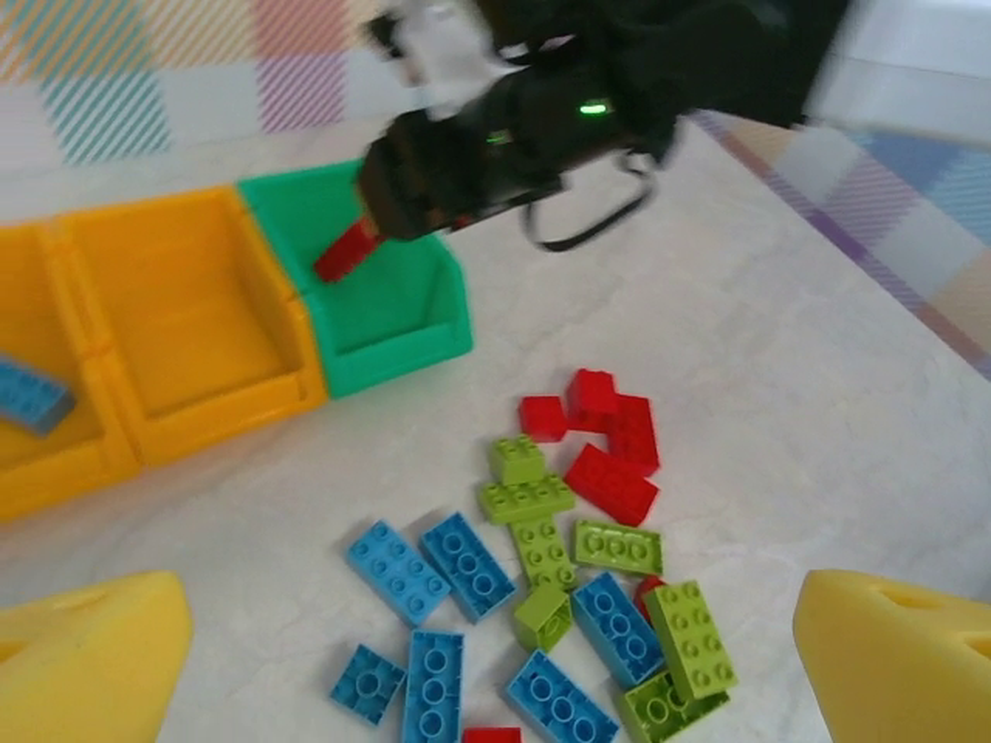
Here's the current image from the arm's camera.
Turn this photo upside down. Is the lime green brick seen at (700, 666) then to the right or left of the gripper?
left
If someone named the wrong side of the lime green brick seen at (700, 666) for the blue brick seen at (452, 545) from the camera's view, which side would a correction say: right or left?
left
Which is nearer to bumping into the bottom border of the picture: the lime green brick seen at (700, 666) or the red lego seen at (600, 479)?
the lime green brick
